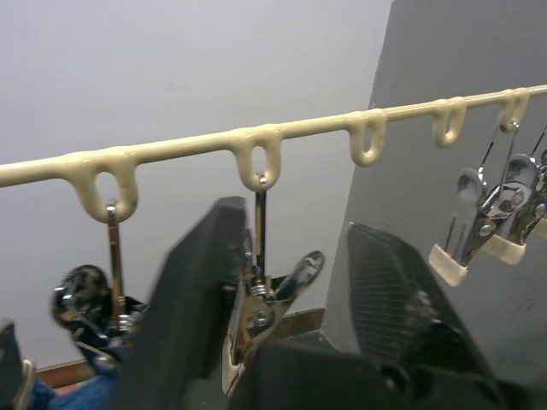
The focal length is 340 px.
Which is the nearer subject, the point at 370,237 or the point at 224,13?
the point at 370,237

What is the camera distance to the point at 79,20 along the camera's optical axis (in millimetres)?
580

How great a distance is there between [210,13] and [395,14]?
1.544ft

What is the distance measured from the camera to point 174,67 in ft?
2.208

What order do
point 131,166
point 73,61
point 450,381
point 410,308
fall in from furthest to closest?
point 73,61 → point 131,166 → point 410,308 → point 450,381

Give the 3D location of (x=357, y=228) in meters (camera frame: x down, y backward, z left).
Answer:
(0.007, -0.101, -0.024)

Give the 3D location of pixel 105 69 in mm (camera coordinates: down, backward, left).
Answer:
(-256, -628, 325)

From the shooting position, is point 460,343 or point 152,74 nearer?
point 460,343

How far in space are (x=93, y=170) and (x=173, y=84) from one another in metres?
0.647

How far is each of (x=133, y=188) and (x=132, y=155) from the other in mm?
12

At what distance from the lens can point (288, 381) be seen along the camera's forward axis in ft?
0.145

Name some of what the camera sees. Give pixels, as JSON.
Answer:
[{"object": "clip", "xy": [263, 295]}]

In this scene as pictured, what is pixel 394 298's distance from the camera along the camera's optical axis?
0.073 m

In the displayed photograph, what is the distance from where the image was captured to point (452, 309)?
0.221 ft

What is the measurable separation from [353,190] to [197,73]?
52.2 cm

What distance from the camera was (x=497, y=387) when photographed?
47 mm

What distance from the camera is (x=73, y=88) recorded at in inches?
24.42

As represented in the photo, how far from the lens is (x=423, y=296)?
6.8cm
